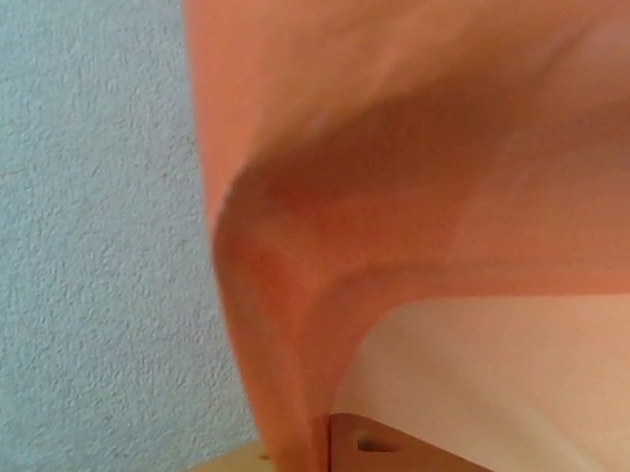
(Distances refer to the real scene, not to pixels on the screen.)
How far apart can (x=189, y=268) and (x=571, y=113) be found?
2.84 inches

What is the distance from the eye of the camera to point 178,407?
0.338 feet

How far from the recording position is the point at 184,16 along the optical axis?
0.339 feet

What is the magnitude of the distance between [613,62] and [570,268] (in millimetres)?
38

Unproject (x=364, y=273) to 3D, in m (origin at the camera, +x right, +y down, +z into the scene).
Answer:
(0.009, 0.006, 0.105)

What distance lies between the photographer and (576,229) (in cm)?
10.4

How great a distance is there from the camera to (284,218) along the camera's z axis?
0.10 meters

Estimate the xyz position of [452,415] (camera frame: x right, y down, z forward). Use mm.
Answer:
(24, 31, 104)

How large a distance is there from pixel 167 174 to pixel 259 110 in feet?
0.06

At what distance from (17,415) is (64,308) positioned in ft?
0.06

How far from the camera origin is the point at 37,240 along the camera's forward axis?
4.03 inches

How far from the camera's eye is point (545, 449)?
0.10m

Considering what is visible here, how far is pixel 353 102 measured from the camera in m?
0.11

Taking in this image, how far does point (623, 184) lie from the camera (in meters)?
0.10

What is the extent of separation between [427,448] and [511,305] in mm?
35

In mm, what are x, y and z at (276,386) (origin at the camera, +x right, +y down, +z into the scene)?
(-7, 26, 103)

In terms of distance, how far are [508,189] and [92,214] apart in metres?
0.07

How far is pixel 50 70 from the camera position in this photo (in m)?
0.10
